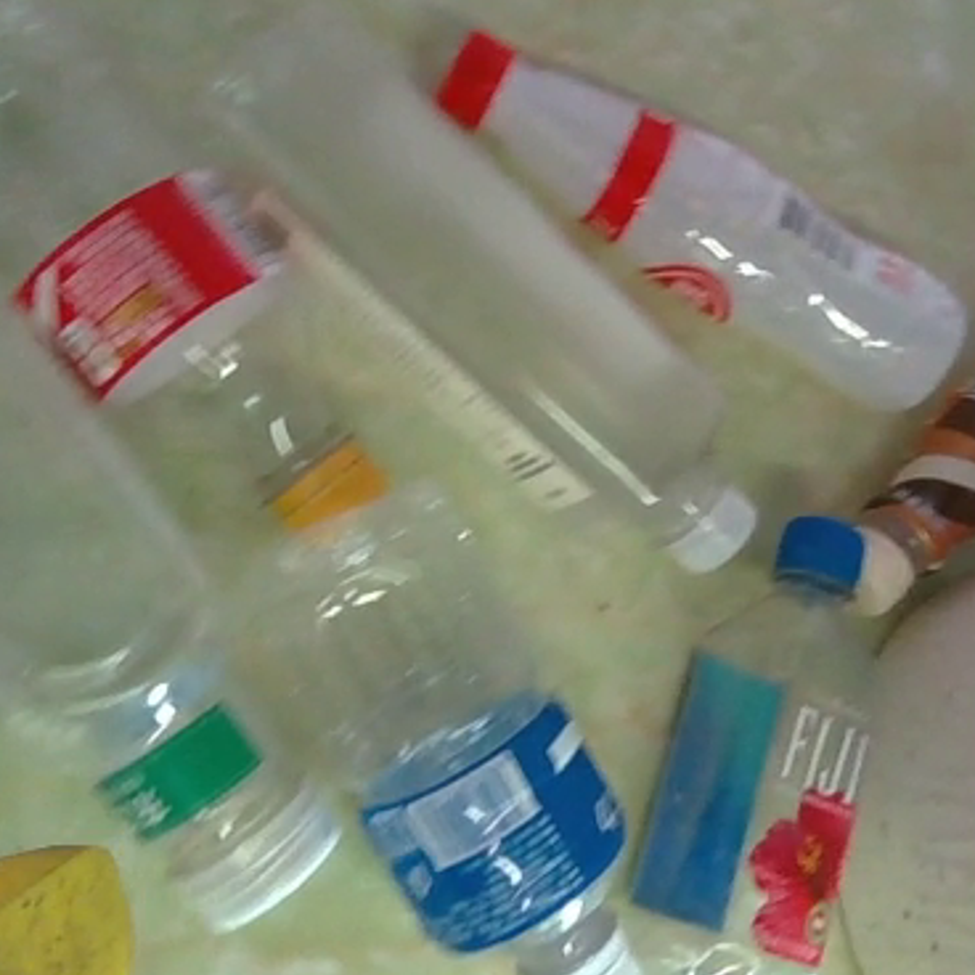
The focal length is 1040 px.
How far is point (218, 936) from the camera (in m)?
0.28
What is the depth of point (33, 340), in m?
0.24
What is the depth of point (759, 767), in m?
0.33
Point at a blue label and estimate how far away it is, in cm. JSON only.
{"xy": [512, 835], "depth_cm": 26.5}
